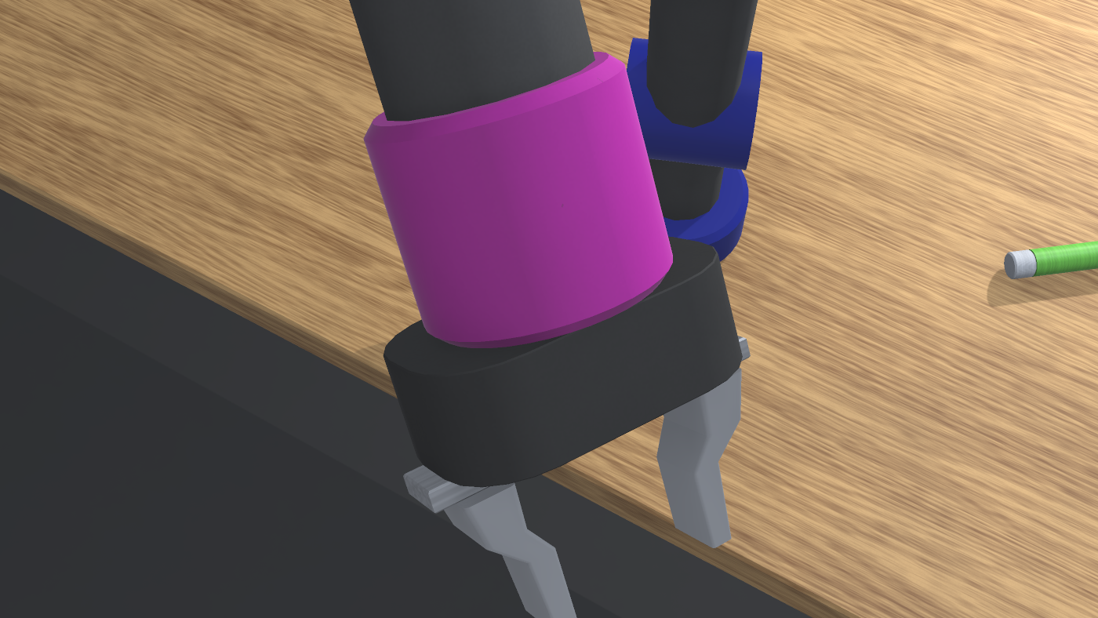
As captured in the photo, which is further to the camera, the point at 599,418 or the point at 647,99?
the point at 647,99

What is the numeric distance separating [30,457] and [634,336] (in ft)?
5.33

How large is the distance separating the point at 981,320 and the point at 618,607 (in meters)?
0.95

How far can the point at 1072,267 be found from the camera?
2.471ft

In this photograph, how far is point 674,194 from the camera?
0.72 metres

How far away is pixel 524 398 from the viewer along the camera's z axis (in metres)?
0.28

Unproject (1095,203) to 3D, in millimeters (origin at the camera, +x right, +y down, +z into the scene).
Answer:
(346, -67, 791)

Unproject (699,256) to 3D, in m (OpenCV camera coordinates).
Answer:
(0.037, -0.013, 0.305)

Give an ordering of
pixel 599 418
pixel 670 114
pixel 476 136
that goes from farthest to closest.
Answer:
1. pixel 670 114
2. pixel 599 418
3. pixel 476 136

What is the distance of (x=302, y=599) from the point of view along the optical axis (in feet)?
5.29

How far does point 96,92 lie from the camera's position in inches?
33.31

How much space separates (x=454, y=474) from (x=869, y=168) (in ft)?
1.91

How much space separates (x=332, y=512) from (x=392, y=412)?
0.17 metres

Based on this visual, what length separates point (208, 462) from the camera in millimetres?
1716

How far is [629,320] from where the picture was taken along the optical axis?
0.936 ft

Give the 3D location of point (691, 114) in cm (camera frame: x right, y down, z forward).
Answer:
(7.4, -10.2, 65.1)

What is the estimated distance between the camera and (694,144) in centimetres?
67.2

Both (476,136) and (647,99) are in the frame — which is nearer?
(476,136)

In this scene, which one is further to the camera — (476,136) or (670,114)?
(670,114)

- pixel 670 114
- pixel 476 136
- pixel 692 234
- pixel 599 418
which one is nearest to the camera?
pixel 476 136

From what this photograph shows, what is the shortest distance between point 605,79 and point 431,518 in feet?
4.75

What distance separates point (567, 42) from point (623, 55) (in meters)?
0.60

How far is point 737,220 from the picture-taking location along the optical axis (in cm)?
74.7
